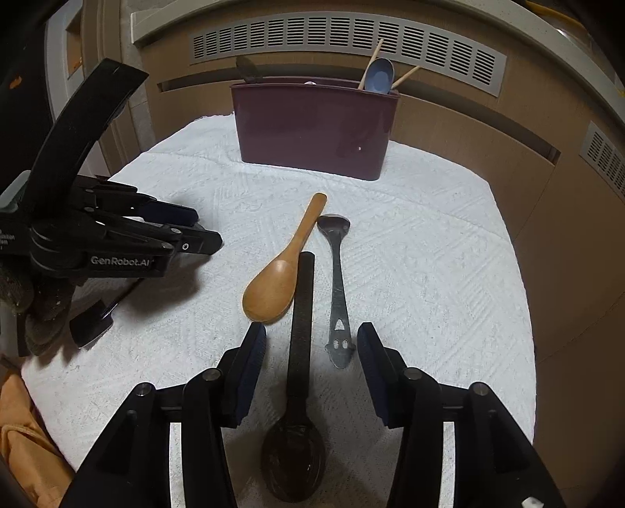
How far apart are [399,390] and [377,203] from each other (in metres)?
0.19

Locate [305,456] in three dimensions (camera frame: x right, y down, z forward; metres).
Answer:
(-0.003, 0.099, 0.096)

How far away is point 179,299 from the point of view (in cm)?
15.2

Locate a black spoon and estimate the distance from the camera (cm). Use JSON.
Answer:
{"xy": [299, 375], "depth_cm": 12.5}

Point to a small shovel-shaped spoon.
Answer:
(92,322)

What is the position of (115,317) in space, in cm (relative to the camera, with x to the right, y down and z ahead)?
(-15.0, 4.0, 13.7)

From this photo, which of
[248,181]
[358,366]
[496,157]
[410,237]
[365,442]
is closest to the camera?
[365,442]

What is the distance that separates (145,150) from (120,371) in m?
0.66

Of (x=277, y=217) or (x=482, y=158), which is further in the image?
(x=482, y=158)

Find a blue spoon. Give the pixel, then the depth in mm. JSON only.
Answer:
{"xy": [381, 75], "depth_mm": 208}

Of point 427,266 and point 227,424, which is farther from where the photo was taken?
point 427,266

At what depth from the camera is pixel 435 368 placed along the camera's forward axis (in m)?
0.13

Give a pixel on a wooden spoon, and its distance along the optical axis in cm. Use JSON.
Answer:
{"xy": [279, 274], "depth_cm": 15.5}

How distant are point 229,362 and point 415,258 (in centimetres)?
16.1

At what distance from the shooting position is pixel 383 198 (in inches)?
9.20

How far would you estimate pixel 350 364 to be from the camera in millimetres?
131

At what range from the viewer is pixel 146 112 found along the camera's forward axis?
0.45 meters

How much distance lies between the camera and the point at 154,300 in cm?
15.0

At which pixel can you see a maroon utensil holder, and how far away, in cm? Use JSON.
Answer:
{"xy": [315, 131], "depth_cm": 22.7}

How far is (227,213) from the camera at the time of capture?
21.4 centimetres

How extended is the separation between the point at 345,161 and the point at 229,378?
24.0cm

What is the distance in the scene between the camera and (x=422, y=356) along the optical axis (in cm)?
13.3

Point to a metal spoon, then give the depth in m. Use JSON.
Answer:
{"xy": [338, 289], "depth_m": 0.162}
